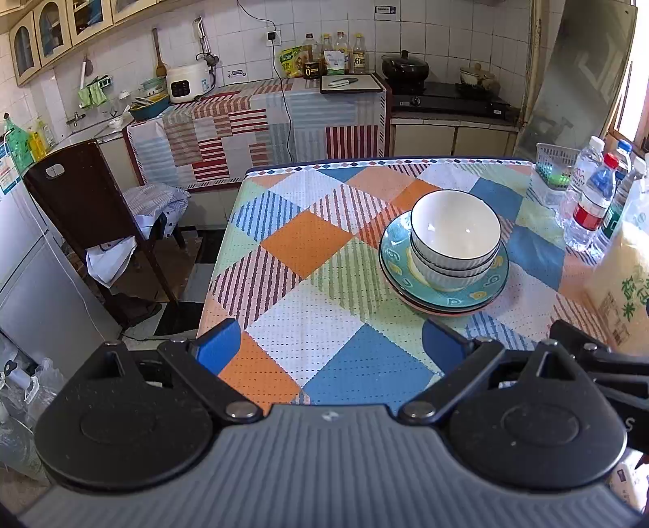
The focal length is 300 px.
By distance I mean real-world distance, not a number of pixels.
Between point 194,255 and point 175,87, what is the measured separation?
0.948m

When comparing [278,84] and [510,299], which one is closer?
[510,299]

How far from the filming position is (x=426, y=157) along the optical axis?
2.397 ft

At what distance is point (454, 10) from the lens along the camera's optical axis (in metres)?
1.218

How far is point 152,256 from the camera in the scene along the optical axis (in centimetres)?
114.2

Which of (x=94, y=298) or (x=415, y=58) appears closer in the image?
(x=94, y=298)

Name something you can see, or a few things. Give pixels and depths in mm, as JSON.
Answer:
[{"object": "checked tablecloth", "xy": [308, 252], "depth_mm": 509}, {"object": "dark chair", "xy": [81, 211], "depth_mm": 863}, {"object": "teal patterned plate", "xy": [479, 293], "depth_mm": 380}]

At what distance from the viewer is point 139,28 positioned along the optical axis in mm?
1176

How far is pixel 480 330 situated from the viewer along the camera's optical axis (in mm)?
373

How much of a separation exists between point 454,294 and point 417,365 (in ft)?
0.367

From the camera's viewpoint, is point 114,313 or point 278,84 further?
point 278,84

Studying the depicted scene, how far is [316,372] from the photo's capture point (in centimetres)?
35.5

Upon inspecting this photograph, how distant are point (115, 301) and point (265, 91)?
4.220ft

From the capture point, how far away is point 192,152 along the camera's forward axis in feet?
4.537

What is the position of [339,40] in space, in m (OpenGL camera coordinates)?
(0.065, 1.152, -1.371)

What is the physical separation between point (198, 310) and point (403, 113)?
1.386 metres

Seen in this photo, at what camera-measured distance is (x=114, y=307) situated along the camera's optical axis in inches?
47.10

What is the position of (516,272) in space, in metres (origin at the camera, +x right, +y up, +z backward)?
(0.314, -0.036, -0.434)
